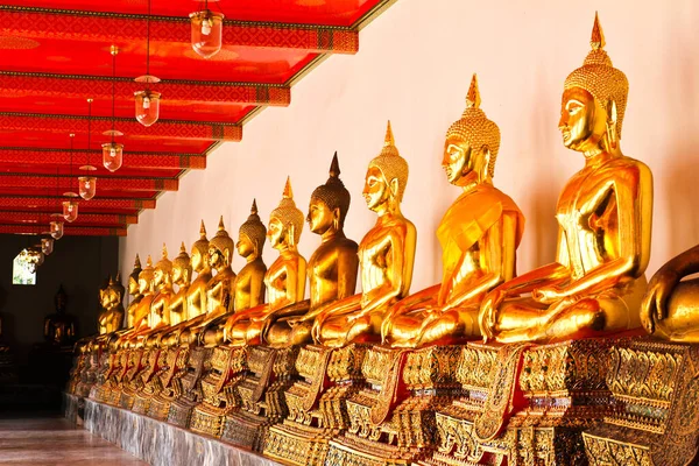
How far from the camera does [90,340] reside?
14.9 metres

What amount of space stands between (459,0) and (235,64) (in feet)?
10.1

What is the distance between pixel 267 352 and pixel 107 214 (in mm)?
10739

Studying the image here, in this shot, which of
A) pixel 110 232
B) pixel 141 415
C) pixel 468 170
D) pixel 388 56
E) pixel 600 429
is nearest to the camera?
pixel 600 429

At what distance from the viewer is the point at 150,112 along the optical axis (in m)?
6.80

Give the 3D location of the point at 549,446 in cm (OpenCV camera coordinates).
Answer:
(62, 67, 339)

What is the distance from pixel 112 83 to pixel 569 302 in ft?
20.3

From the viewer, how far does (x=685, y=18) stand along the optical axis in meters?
4.00

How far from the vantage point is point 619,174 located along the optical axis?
377 centimetres

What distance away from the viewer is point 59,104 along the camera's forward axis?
33.6ft

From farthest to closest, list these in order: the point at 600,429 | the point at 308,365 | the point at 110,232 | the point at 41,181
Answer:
the point at 110,232 → the point at 41,181 → the point at 308,365 → the point at 600,429

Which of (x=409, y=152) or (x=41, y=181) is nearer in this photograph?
(x=409, y=152)

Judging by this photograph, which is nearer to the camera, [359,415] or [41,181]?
[359,415]

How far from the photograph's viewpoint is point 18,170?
13594 mm

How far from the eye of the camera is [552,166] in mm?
4953

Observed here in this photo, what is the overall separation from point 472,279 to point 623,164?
3.61ft

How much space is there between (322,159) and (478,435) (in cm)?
458

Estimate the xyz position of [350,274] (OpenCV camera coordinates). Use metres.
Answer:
(0.00, 0.24, 6.29)

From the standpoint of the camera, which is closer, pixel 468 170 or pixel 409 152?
pixel 468 170

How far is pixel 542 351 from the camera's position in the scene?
3531 millimetres

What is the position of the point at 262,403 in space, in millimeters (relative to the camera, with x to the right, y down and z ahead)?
(-505, 993, 6316)

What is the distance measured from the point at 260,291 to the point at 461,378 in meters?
4.15

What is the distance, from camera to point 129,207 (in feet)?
50.4
